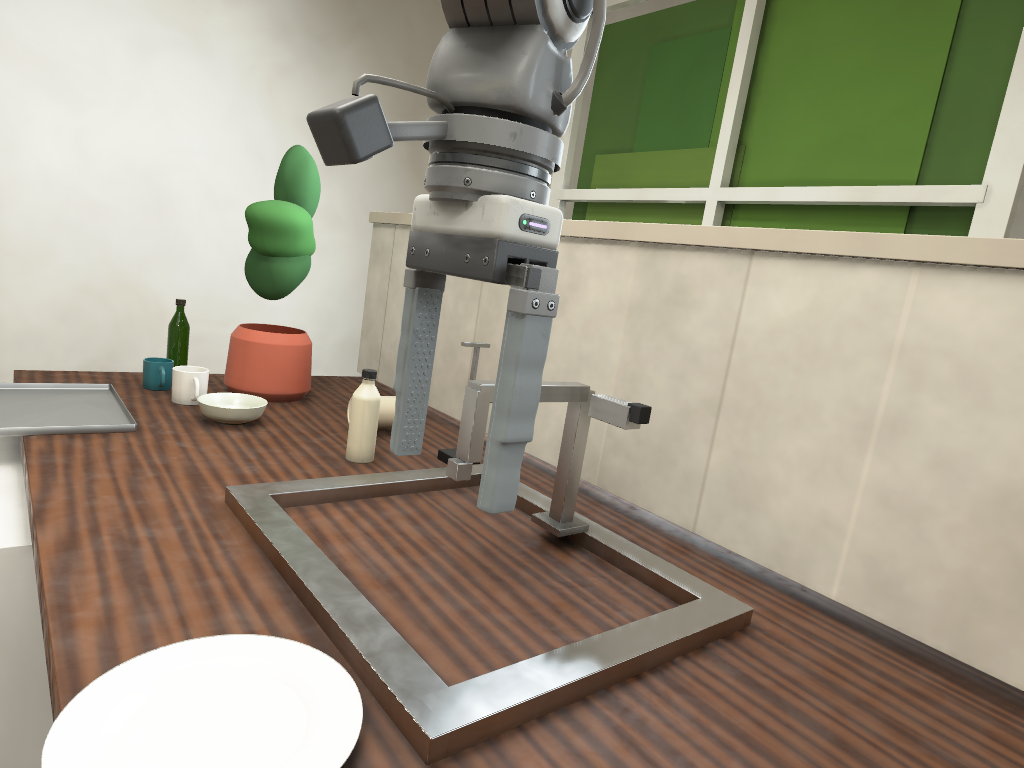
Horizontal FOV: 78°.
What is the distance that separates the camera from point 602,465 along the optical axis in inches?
58.37

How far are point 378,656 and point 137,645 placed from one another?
28.1 centimetres

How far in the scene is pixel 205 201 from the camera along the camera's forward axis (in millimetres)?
2734

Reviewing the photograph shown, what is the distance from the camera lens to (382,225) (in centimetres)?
232.5

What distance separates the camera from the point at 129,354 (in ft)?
8.811

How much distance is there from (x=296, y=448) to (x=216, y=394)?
35.4cm

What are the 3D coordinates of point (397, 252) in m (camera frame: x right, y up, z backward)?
(-0.403, 0.463, -2.237)

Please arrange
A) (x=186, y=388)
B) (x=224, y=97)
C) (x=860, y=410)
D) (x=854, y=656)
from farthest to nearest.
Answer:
(x=224, y=97), (x=186, y=388), (x=860, y=410), (x=854, y=656)

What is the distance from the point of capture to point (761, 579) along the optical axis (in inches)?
46.89

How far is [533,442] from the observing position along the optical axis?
1.671 m

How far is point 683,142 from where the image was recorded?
232.7 cm

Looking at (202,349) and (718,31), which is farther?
(202,349)

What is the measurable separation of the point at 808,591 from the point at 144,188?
274.9cm

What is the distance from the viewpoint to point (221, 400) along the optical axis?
1.723 meters

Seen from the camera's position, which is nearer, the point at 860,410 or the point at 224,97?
the point at 860,410

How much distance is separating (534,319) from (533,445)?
4.571 ft

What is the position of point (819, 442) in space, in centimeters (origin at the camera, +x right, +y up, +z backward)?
(53.1, -10.1, -109.7)

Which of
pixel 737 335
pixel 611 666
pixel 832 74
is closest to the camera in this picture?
pixel 611 666

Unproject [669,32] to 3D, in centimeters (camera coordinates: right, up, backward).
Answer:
(59.4, 132.5, -239.5)

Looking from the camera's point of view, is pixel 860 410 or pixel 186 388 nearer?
pixel 860 410

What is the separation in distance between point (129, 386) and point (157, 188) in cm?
115.6

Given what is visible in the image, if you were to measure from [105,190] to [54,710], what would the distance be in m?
2.416

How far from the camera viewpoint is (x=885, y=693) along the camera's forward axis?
34.53 inches
